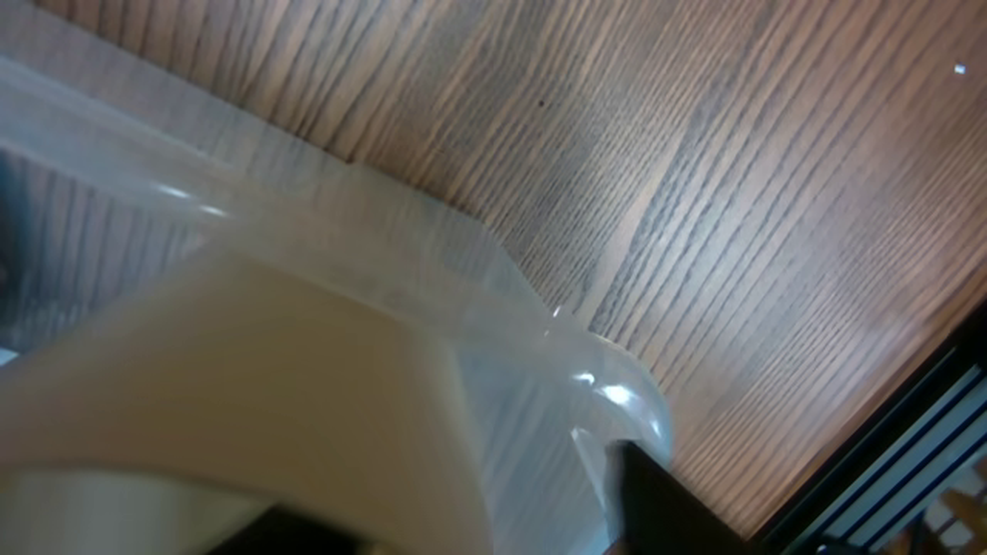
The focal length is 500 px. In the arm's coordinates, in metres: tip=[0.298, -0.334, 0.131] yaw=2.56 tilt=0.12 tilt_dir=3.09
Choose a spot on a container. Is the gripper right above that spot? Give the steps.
Container: pixel (108, 124)
Where the gripper would land: (462, 237)
Offset right in the image ≈ -0.132 m
Offset up in the image ≈ 0.048 m
Image right, in the arm's axes = (cos(yaw), sin(yaw)) = (cos(2.56), sin(2.56)) = (-0.836, 0.549)
Image up, in the arm's axes = (-sin(yaw), cos(yaw)) = (-0.549, -0.836)
Move = offset right * image right + offset up * image up = -0.132 * (-0.836, 0.549) + 0.048 * (-0.549, -0.836) = (0.084, -0.113) m
Target = tip + move = (0.298, -0.334) + (0.084, -0.113) = (0.382, -0.447) m
Distance to move = sqrt(0.084^2 + (-0.113)^2) = 0.141 m
Lined up (within 0.02 m)? 0.141 >= 0.02, so no
